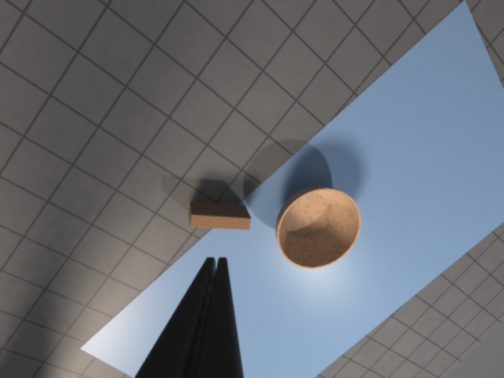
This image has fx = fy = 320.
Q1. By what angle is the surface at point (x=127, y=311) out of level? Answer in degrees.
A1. Approximately 2 deg

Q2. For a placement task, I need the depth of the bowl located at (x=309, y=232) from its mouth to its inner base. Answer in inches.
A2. Approximately 1.4 inches

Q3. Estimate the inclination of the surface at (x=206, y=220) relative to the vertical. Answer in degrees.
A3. Approximately 89 deg

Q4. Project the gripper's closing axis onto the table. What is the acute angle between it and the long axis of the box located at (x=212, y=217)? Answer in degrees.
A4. Approximately 9 deg

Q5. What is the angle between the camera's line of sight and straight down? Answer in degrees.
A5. Approximately 24 deg

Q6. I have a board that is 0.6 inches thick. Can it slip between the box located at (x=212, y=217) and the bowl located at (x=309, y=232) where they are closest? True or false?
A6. True

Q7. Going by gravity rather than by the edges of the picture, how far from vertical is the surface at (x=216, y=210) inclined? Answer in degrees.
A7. Approximately 0 deg

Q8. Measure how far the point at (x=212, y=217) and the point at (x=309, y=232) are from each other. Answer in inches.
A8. Approximately 4.8 inches

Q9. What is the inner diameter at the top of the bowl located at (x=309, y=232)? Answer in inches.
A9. Approximately 3.4 inches

